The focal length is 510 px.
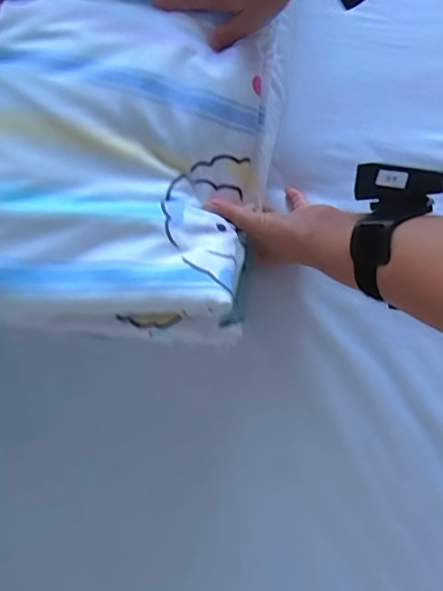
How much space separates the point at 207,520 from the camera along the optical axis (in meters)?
0.525

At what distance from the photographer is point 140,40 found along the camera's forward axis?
1.443ft

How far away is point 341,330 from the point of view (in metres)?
0.522

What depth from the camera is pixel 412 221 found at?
0.357 meters

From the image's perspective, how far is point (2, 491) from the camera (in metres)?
0.531

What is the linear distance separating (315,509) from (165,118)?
39.1 centimetres

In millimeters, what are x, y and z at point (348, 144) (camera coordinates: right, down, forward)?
(135, -162, 517)

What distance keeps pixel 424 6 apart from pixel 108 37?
33.6cm

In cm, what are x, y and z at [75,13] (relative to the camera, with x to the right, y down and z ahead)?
(-12.8, -25.2, 43.2)

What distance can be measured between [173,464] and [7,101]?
0.371 m

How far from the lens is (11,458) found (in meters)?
0.535

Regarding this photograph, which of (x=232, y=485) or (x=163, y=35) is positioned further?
(x=232, y=485)

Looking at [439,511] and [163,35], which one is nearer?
[163,35]

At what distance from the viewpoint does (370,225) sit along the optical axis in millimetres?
370

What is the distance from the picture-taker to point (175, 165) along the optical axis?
43.9cm

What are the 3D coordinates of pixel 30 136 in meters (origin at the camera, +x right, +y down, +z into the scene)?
(-0.151, -0.129, 0.403)

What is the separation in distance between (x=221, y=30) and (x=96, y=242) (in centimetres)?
23.5

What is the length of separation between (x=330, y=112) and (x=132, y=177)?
0.762ft

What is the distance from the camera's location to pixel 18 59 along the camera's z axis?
413mm

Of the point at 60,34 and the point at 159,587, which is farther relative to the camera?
the point at 159,587

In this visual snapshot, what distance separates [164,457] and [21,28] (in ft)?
1.388
